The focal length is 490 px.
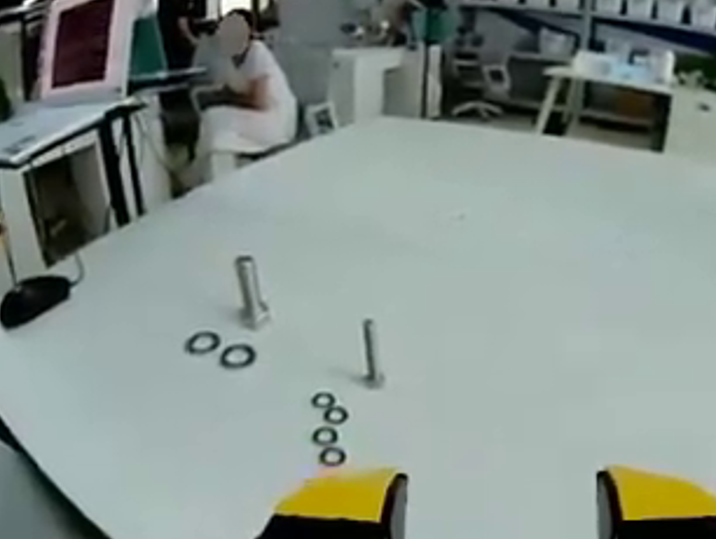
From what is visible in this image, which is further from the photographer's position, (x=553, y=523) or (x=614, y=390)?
(x=614, y=390)

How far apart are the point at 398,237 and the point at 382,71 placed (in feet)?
11.941

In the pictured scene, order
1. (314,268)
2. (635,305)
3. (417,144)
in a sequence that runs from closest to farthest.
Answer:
1. (635,305)
2. (314,268)
3. (417,144)

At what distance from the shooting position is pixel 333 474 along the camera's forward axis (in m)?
0.319

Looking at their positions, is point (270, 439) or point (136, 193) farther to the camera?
point (136, 193)

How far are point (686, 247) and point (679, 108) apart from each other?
2.437 metres

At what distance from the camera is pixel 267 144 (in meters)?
2.509

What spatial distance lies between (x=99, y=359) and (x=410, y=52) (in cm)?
413.7

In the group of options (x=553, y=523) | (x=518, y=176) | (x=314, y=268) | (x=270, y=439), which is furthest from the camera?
(x=518, y=176)

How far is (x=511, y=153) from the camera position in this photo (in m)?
0.969

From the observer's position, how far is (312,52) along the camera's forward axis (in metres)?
3.058

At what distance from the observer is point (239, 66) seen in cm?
240.2

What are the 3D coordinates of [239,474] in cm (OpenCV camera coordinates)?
(-9.0, 14.2, 32.2)

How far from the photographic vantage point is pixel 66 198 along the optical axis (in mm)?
2134

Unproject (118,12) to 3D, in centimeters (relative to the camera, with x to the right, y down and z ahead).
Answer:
(-45.2, -42.7, 71.2)

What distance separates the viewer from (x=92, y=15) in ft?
2.420

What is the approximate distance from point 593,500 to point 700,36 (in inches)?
216.15

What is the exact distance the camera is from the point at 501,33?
506.8 cm

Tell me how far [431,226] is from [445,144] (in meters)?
0.452

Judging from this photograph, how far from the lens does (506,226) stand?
0.650m

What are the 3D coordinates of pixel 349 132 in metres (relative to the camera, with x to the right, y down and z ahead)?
(-0.028, -0.331, 1.178)

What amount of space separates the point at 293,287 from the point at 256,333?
0.295 ft

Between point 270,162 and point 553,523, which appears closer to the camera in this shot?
point 553,523
